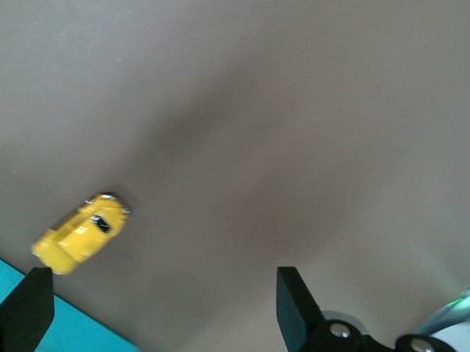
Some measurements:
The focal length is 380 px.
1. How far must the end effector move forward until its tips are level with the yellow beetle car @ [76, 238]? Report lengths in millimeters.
Something like 226 mm.
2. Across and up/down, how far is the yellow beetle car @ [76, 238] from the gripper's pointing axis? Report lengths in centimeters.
It's 10.9 cm left and 7.1 cm down.
